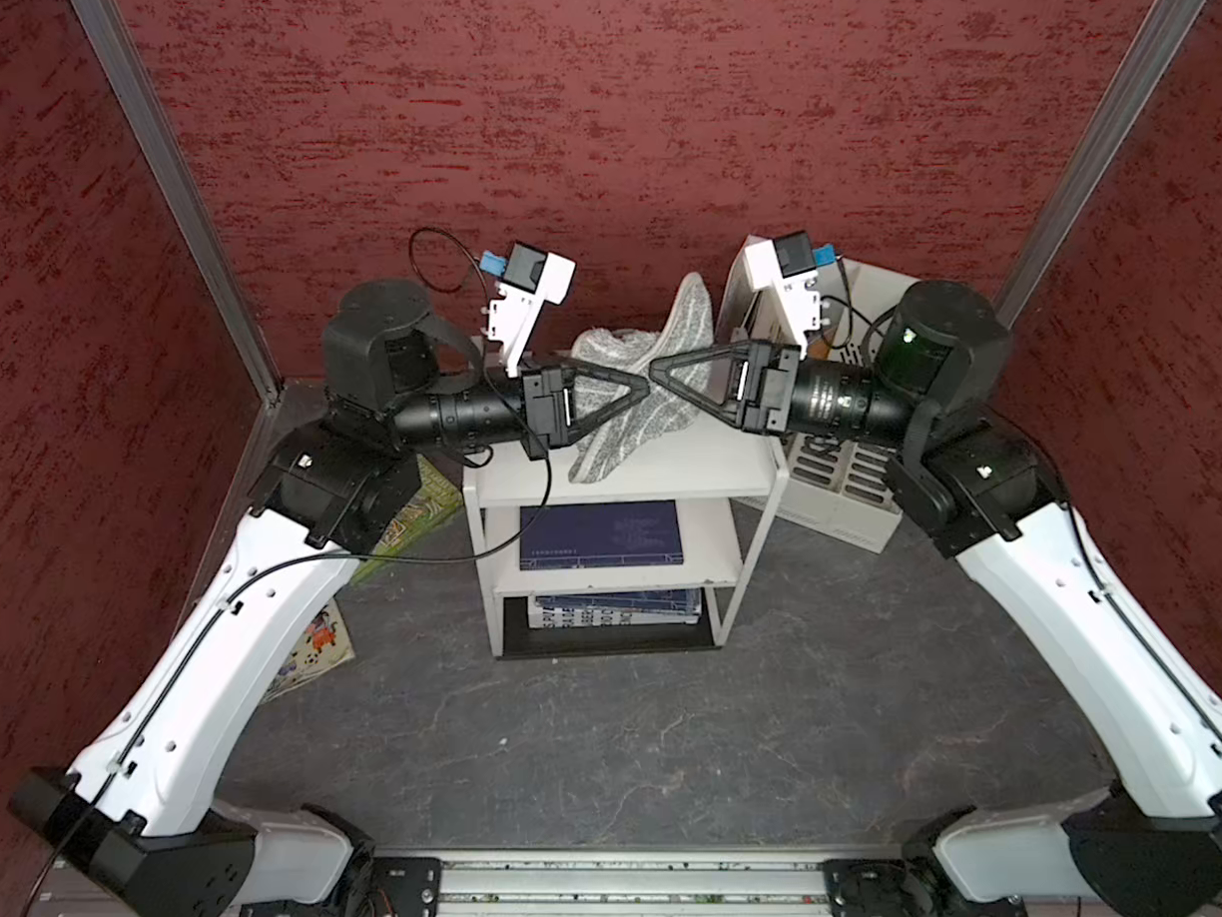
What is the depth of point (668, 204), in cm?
101.2
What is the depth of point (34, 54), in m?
0.740
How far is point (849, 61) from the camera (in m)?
0.859
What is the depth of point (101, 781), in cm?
38.8
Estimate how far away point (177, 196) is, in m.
0.966
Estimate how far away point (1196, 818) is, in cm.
39.6
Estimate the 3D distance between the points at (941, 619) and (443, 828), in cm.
68.2
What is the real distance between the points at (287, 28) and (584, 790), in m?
0.940
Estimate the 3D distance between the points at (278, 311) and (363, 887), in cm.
83.9
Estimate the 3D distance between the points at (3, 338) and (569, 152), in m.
0.661
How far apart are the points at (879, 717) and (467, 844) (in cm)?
50.7
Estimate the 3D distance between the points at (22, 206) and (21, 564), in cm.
35.7
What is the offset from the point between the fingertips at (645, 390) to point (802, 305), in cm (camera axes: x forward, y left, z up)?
-2.0, -11.4, 6.1
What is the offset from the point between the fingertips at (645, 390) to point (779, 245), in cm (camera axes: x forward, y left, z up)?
-3.3, -9.3, 10.1
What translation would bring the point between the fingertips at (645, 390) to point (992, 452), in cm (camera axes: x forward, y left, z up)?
-7.8, -22.2, -4.7
